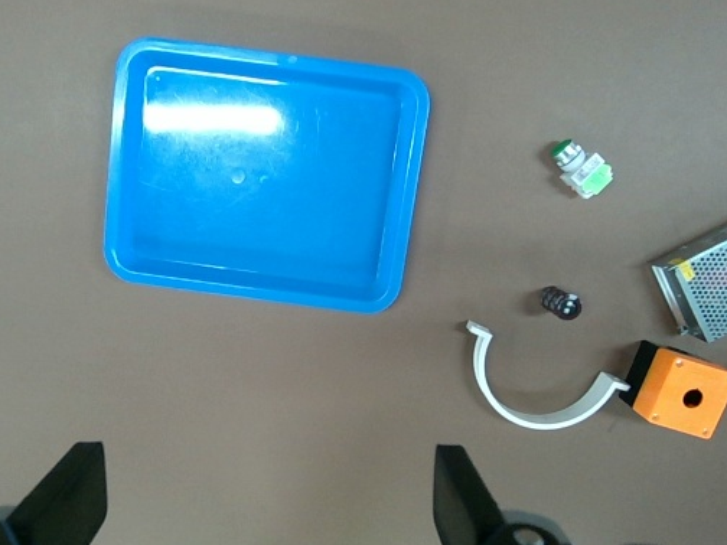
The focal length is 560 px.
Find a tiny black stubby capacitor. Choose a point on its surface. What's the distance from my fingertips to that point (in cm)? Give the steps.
Where the fingertips would meet: pixel (269, 477), depth ~ 16.4 cm
Tiny black stubby capacitor: pixel (564, 303), depth ~ 60.0 cm
Forward = object depth - fingertip depth = 60.0 - 16.4 = 43.6 cm
Right of the fingertips ~ 29.1 cm
Down from the fingertips ~ -2.2 cm
Distance = sqrt(forward**2 + right**2 + down**2) = sqrt(43.6**2 + 29.1**2 + (-2.2)**2) = 52.5 cm
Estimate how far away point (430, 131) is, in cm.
61.4
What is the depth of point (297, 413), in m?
0.68
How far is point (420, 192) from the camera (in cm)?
62.6
